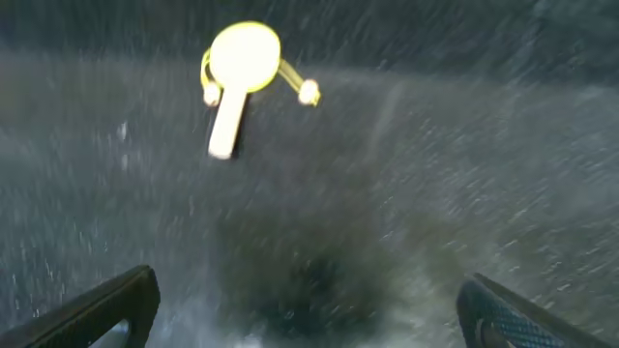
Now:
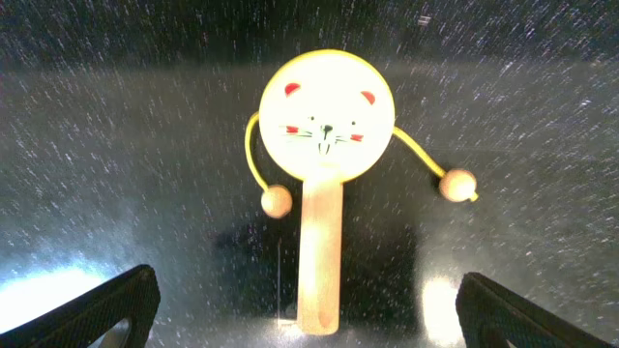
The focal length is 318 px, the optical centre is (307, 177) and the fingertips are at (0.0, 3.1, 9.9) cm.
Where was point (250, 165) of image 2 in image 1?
[201, 78]
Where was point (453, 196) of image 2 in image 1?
[303, 100]
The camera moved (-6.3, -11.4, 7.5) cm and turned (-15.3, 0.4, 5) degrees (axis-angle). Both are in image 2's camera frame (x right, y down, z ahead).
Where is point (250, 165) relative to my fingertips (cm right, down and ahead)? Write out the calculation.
Match in image 1: (201, 78)
Lens distortion: small
Without the rotation = (201, 78) rotated by (15.3, -0.4, -5) degrees = (171, -15)
Parallax in y = -15 − 165 = -180 px
Pixels from centre = -15 − 177 = -192 px
Depth = (focal length × move down − pixels from centre × move ahead) ÷ parallax = (318 × (-11.4) − (-192) × 7.5) ÷ (-180) = (-3625.2 − (-1440)) ÷ (-180) = -2185.2 ÷ (-180) = 12.1 cm
Right of the camera = (x − centre x) × depth ÷ focal length = (250 − 307) × 12.1 ÷ 318 = -2.2 cm
Down from the camera = (y − centre y) × depth ÷ focal length = (165 − 177) × 12.1 ÷ 318 = -0.5 cm
From the fingertips = (right, down, depth) − fingertips = (-2.2, -0.5, 12.1) − (0.0, 3.1, 9.9) = (-2.2, -3.6, 2.2) cm
Between the fingers? no
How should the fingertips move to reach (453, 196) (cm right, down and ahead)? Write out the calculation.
Match in image 1: (303, 100)
Lens distortion: small
Without the rotation = (303, 100) rotated by (15.3, -0.4, -5) degrees = (289, 2)
Parallax in y = 2 − 196 = -194 px
Pixels from centre = 2 − 177 = -175 px
Depth = (focal length × move down − pixels from centre × move ahead) ÷ parallax = (318 × (-11.4) − (-175) × 7.5) ÷ (-194) = (-3625.2 − (-1312.5)) ÷ (-194) = -2312.7 ÷ (-194) = 11.9 cm
Right of the camera = (x − centre x) × depth ÷ focal length = (453 − 307) × 11.9 ÷ 318 = 5.5 cm
Down from the camera = (y − centre y) × depth ÷ focal length = (196 − 177) × 11.9 ÷ 318 = 0.7 cm
From the fingertips = (right, down, depth) − fingertips = (5.5, 0.7, 11.9) − (0.0, 3.1, 9.9) = (5.5, -2.4, 2.0) cm
Between the fingers? no
